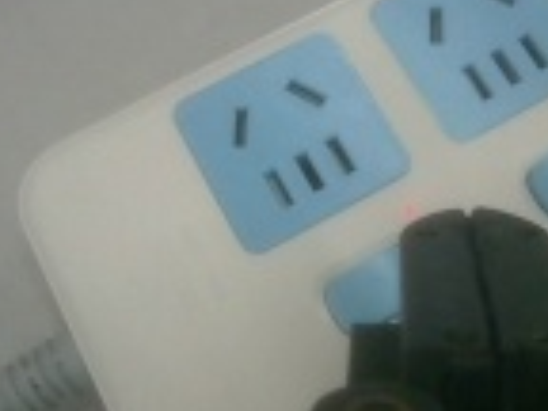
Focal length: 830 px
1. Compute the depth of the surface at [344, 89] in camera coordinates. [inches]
6.1 in
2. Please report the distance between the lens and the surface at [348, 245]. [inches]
5.7 in
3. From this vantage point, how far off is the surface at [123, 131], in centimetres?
15.8 cm
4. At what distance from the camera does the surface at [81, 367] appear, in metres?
0.155 m
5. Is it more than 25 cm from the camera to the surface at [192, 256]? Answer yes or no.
no
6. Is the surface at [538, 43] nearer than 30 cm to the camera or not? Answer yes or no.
yes
